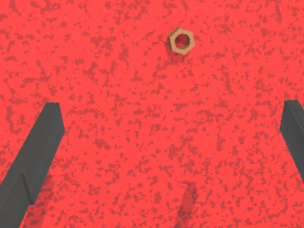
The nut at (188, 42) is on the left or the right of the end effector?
right
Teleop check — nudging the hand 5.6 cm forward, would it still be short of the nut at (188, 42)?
yes
